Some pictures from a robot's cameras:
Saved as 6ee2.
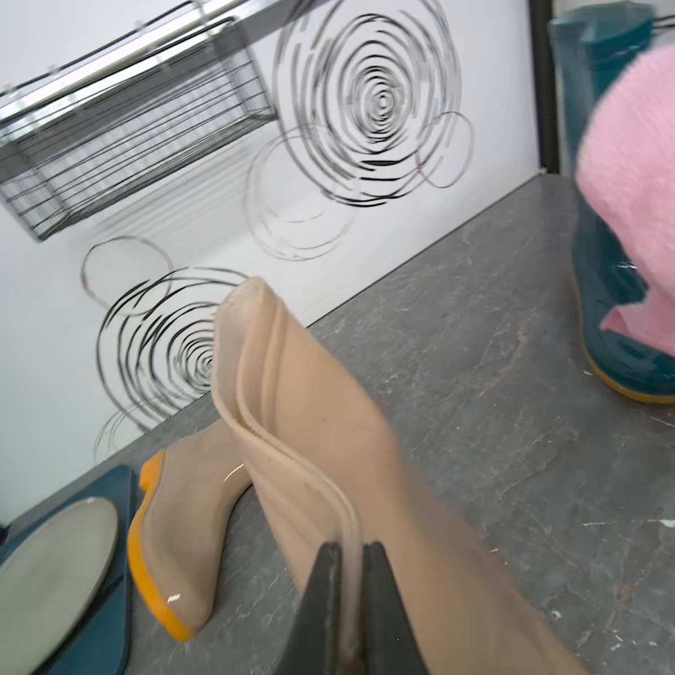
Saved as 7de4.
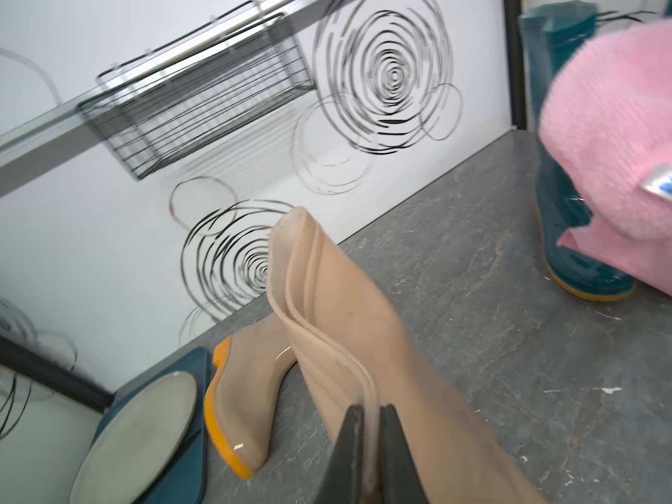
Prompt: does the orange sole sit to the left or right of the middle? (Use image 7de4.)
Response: Left

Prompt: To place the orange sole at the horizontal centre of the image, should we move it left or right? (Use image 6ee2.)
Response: Right

